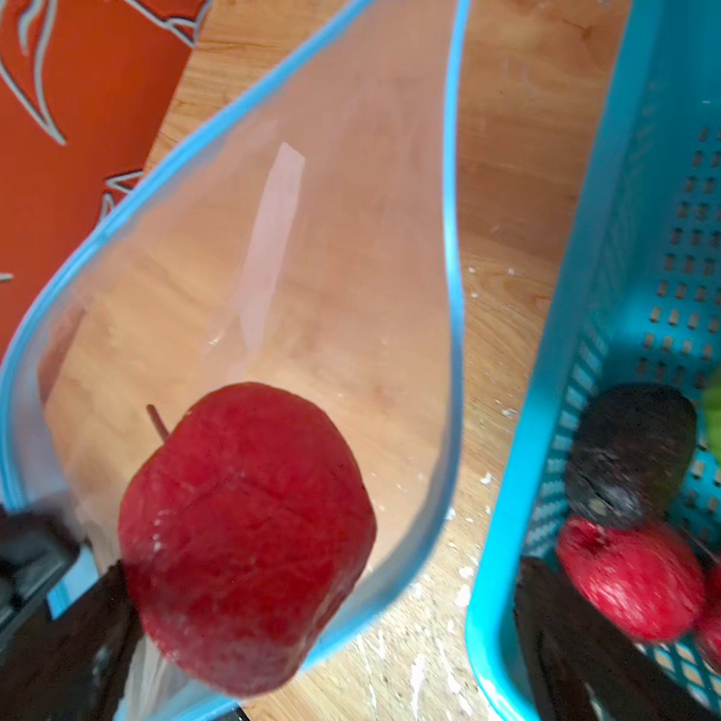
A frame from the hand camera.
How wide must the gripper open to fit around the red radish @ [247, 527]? Approximately 4.9 cm
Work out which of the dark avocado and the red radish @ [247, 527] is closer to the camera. The red radish
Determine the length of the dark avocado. Approximately 7.3 cm
